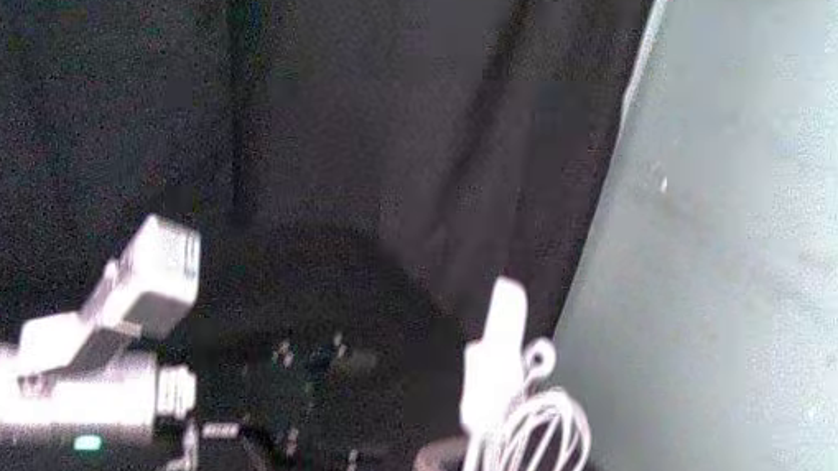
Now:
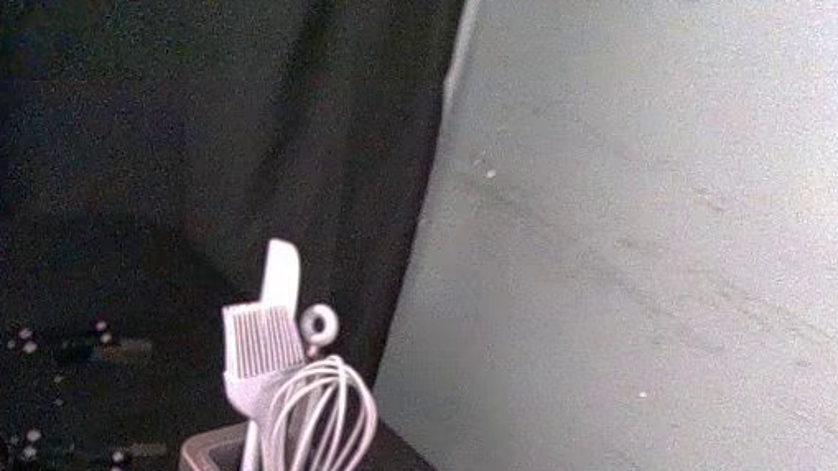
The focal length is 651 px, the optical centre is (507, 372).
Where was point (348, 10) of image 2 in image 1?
[536, 32]
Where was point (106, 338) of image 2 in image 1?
[342, 351]
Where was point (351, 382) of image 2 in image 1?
[573, 419]
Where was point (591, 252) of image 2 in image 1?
[767, 266]
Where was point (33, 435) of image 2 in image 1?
[292, 434]
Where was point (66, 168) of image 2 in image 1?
[289, 187]
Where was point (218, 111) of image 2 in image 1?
[414, 131]
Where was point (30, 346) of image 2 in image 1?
[288, 358]
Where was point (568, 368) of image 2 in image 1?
[735, 380]
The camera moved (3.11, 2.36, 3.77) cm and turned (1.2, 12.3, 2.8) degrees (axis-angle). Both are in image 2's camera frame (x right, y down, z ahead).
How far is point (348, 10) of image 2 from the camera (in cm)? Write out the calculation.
In image 1: (536, 32)
Lens distortion: small
Corrected for the turn = (536, 32) rotated by (-1.2, -12.3, -2.8) degrees = (379, 46)
Shift in y = 46 - 10 = 36 px
Pixels from centre = 46 - 372 = -326 px
Depth = (focal length × move down - pixels from centre × move ahead) / shift = (651 × 2.36 - (-326) × 3.77) / 36 = (1536.36 - (-1229.02)) / 36 = 2765.38 / 36 = 76.8 cm
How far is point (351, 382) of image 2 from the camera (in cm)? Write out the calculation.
In image 1: (573, 419)
Lens distortion: small
Corrected for the turn = (573, 419) rotated by (-1.2, -12.3, -2.8) degrees = (435, 433)
Shift in x = 435 - 351 = 84 px
Pixels from centre = 435 - 507 = -72 px
Depth = (focal length × move right - pixels from centre × move ahead) / shift = (651 × 3.11 - (-72) × 3.77) / 84 = (2024.61 - (-271.44)) / 84 = 2296.05 / 84 = 27.3 cm
